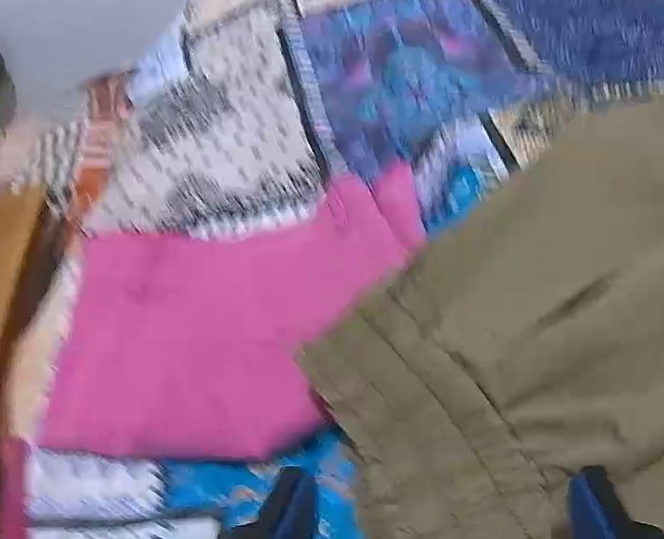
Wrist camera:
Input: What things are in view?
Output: A patchwork cover, a pink cloth item, an olive-brown cloth item and the dark tips of a gripper are in view.
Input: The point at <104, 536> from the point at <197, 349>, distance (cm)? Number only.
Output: 12
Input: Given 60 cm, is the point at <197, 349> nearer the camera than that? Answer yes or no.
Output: yes
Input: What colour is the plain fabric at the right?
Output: It is olive-brown.
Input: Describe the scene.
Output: Two pieces of plain fabric, one pink and one olive-brown, lie on a patchwork cover with many different prints. The olive-brown piece overlaps the pink one. The tips of a dark gripper show at the bottom edge, and the image is somewhat blurry.
